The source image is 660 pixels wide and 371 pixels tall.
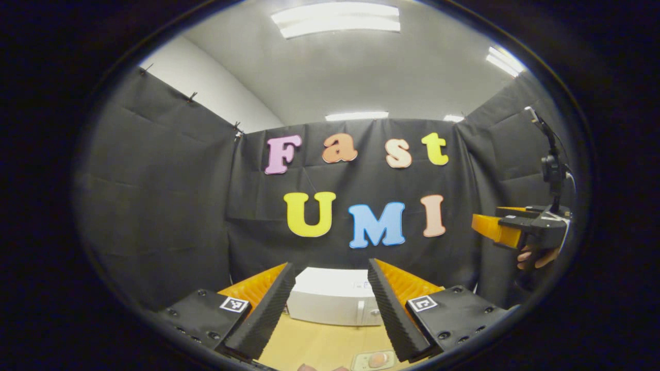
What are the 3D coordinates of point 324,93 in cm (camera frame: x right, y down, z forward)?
(-8.7, -188.7, 238.8)

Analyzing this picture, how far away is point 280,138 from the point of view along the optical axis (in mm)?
1264

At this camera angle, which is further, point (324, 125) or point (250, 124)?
point (250, 124)

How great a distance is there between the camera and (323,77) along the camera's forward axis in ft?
6.529

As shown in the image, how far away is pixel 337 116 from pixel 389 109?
1023mm

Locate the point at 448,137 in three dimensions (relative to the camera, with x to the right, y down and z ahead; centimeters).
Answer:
(102.3, -50.2, 107.3)

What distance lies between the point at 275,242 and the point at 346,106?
2866 millimetres

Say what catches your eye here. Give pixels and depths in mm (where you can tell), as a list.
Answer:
- table (319, 345)
- microwave oven (332, 304): 506 mm

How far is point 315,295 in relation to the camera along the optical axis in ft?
1.746

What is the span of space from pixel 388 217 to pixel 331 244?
416mm

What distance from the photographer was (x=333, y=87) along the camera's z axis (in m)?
2.248

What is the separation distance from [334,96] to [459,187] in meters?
2.540

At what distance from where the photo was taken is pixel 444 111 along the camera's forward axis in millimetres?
2262

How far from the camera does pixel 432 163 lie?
1045 mm

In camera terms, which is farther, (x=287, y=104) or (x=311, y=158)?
(x=287, y=104)

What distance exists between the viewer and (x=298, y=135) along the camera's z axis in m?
1.254

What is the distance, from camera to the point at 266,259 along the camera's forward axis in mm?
1016

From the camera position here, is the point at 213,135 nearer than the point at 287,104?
Yes
